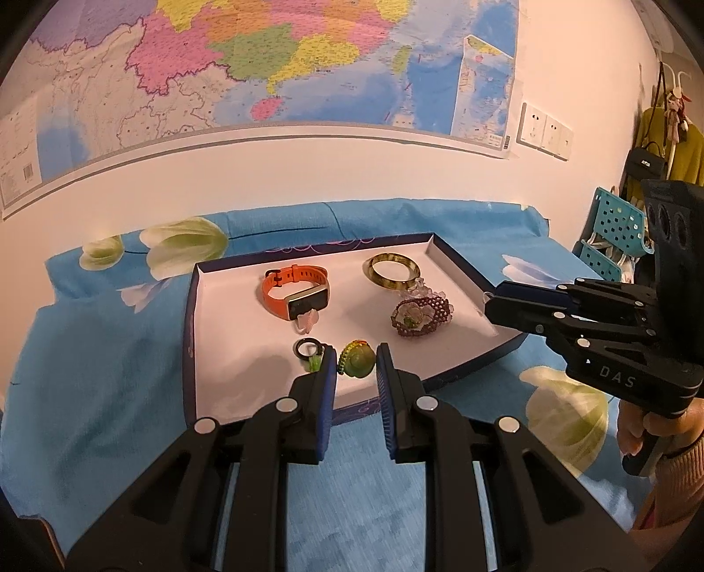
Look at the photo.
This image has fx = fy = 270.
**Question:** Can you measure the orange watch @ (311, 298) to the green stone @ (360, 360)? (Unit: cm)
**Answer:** about 13.0 cm

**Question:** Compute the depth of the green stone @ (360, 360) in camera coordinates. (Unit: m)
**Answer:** about 0.117 m

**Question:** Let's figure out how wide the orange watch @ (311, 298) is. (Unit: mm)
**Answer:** about 62 mm

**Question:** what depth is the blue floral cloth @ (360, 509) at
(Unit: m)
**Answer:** about 0.122 m

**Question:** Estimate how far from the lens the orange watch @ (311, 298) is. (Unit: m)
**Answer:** about 0.239 m

